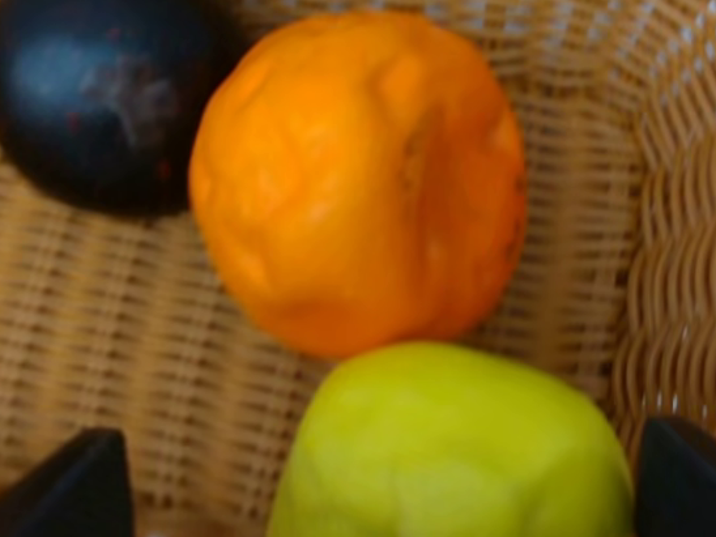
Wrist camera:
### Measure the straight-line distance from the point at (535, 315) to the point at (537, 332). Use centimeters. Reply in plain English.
They're about 0.5 cm apart.

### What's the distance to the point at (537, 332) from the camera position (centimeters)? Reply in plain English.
I'd estimate 22.0 cm.

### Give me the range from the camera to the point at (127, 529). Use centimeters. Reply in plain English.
It's about 12.0 cm away.

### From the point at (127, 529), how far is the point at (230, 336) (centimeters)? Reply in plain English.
~10.0 cm

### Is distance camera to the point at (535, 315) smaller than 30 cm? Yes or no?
yes

